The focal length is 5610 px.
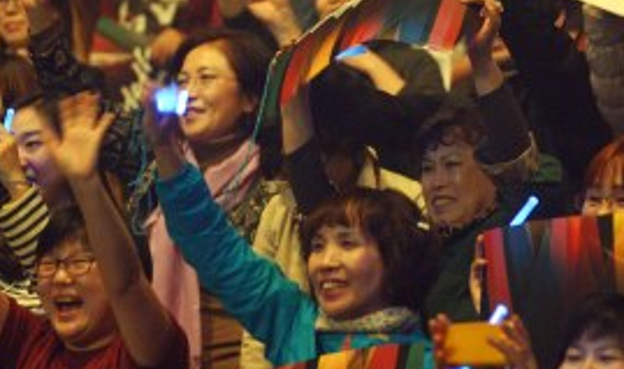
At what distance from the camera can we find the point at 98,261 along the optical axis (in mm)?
10228

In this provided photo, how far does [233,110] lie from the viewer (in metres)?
12.3

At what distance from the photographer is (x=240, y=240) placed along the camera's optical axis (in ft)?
36.4

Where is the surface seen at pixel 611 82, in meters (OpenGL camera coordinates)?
(0.65, 0.22, -12.18)

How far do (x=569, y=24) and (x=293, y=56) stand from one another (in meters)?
1.58

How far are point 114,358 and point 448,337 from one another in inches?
46.6

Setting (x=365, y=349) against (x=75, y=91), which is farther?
(x=75, y=91)

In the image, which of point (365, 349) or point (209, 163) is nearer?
point (365, 349)

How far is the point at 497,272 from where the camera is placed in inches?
406

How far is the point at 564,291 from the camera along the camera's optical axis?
10.3 metres

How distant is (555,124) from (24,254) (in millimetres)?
1206

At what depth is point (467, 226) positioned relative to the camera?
11.4 metres

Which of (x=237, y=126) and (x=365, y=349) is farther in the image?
(x=237, y=126)

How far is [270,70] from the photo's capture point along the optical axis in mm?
12015

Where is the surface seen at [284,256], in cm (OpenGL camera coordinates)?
(-6, -15, -1184)

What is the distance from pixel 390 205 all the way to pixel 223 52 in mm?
1493

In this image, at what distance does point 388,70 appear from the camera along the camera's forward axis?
41.4ft

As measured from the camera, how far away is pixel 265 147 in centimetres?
1223

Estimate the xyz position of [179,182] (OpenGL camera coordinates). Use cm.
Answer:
(-26, 0, -1085)

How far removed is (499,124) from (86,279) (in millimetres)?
1242

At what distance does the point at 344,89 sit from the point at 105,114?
6.26 feet
